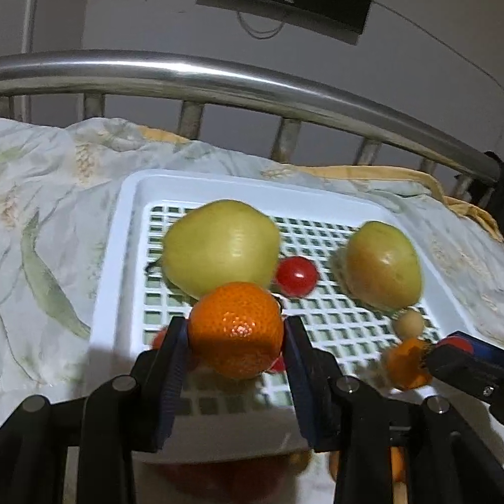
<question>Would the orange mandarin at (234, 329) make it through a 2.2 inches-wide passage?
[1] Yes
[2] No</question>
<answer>[1]</answer>
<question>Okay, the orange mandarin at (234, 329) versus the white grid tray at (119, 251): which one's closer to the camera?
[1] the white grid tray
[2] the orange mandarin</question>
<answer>[2]</answer>
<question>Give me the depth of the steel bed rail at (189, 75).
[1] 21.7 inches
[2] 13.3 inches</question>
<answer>[2]</answer>
